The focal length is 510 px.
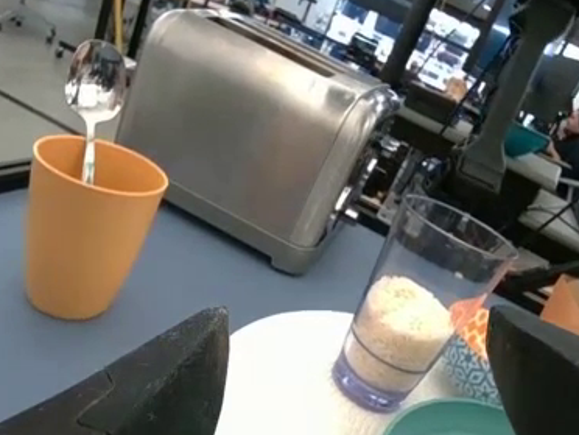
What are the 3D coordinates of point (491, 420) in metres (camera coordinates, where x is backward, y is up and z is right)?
(-0.362, -0.151, 0.151)

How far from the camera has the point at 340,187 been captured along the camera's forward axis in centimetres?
49.9

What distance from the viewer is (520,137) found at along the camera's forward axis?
1.090 metres

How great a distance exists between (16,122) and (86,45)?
307.6 cm

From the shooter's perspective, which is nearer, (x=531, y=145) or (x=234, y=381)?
(x=234, y=381)

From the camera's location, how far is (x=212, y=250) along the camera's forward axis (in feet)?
1.661

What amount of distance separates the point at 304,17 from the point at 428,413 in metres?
4.584

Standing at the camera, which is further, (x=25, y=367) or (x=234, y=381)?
(x=234, y=381)

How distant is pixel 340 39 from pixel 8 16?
303.7cm

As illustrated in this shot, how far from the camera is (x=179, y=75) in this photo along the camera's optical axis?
50.5 centimetres

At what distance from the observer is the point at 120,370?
75mm

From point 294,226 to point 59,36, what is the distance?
16.335 feet

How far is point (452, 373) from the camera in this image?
40.9 centimetres

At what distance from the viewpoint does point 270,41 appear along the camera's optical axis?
0.529 m

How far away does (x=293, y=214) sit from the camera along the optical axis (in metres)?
0.504

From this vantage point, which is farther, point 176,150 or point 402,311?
point 176,150

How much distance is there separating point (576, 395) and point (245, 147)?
44.9 centimetres

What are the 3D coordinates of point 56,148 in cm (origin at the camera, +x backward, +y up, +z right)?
(-33.5, 4.4, -15.0)

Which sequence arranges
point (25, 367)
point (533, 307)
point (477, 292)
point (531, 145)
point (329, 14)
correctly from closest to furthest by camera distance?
point (25, 367), point (477, 292), point (533, 307), point (531, 145), point (329, 14)

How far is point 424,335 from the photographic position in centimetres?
34.0

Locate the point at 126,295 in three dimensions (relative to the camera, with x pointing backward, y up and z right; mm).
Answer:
(-389, -60, -124)

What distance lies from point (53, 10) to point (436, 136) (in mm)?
5015

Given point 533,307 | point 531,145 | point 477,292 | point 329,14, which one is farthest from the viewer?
point 329,14
